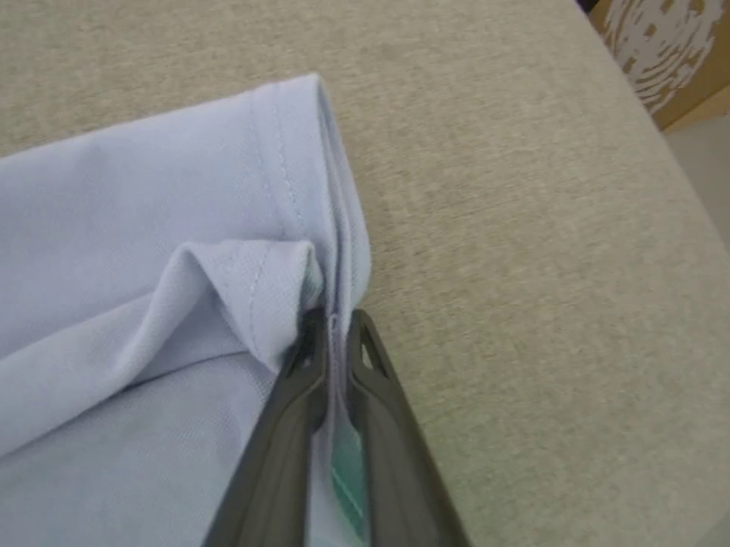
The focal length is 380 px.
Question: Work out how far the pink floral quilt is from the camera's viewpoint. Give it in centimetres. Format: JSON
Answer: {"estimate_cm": null}

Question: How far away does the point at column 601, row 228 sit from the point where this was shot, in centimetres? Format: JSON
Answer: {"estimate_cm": 17.1}

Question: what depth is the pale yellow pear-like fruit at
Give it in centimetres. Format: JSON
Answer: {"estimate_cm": null}

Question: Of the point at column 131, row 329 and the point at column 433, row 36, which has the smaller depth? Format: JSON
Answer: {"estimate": "point at column 131, row 329"}

